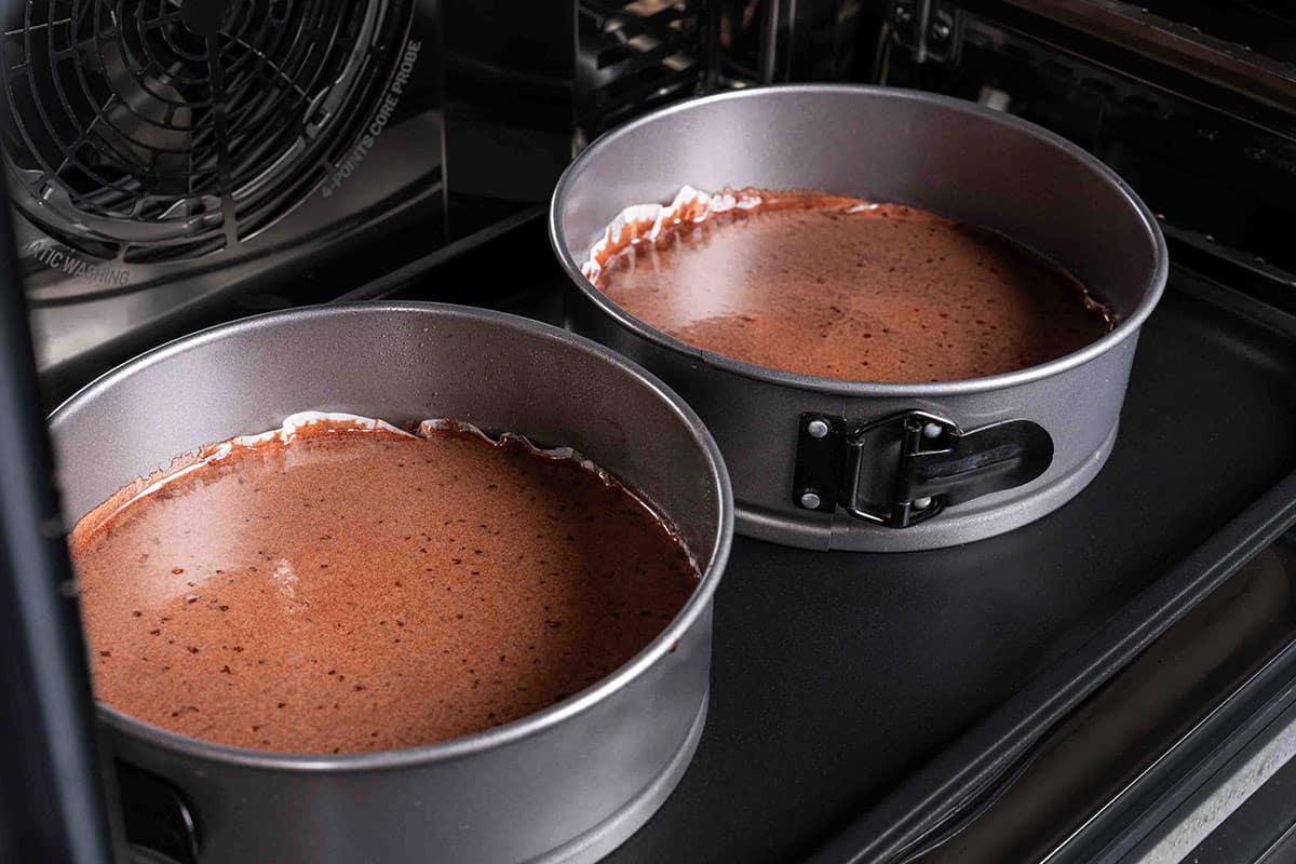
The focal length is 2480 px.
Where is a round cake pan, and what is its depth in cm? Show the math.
Pixel: (881, 428)
Edges: (585, 153), (1115, 437)
Size in pixels = √((1115 - 585)² + (437 - 153)²) = 601 px
Physical size ≈ 20.4 cm
Depth = focal length × physical size / size in pixels = 2480 × 20.4 / 601 = 84.2 cm
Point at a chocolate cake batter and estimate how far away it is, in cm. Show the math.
Pixel: (368, 591)
Edges: (83, 606), (694, 570)
Size in pixels = √((694 - 83)² + (606 - 570)²) = 612 px
Physical size ≈ 19.5 cm
Depth = focal length × physical size / size in pixels = 2480 × 19.5 / 612 = 79.0 cm
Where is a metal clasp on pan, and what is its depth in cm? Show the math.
Pixel: (909, 466)
Edges: (796, 473), (1052, 453)
Size in pixels = √((1052 - 796)² + (473 - 453)²) = 257 px
Physical size ≈ 8.3 cm
Depth = focal length × physical size / size in pixels = 2480 × 8.3 / 257 = 80.1 cm
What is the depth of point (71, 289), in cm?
77.7
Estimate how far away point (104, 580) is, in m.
0.786
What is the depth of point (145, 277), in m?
0.798
